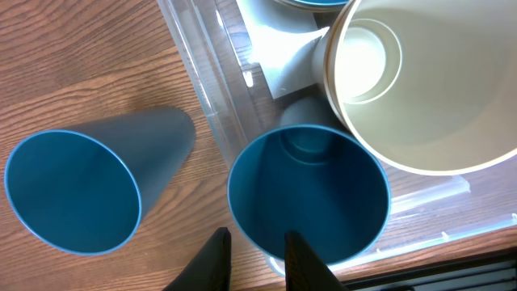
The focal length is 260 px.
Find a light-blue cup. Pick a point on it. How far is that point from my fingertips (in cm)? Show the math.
Where the fingertips would meet: pixel (257, 239), depth: about 9.5 cm
Light-blue cup: pixel (90, 170), depth: about 24.3 cm
Ahead = object depth - fingertip depth = 24.3 - 9.5 = 14.8 cm
Right of the fingertips: about -15.7 cm
Down from the fingertips: about -1.1 cm
Distance = sqrt(ahead^2 + right^2 + down^2) = sqrt(14.8^2 + (-15.7)^2 + (-1.1)^2) = 21.6 cm
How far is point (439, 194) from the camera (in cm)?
33.0
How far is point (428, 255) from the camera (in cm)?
36.0
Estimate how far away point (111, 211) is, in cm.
22.5
